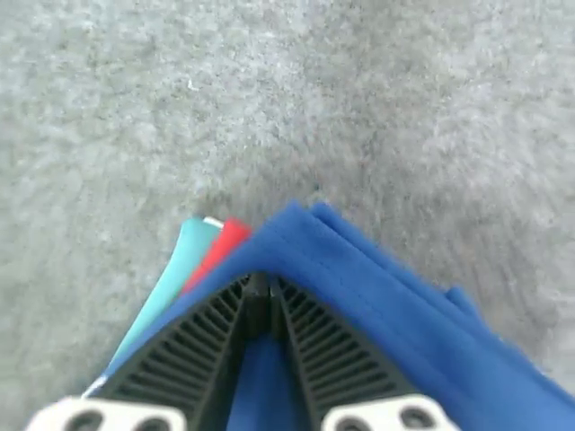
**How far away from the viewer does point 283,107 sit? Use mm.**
169 mm

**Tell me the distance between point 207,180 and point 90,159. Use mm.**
44 mm

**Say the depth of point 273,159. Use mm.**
166 mm

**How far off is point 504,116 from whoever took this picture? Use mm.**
189 mm

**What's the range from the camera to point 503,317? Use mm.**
180 mm

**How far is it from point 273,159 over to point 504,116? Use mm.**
111 mm

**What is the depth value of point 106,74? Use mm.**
156 mm

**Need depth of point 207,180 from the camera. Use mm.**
161 mm

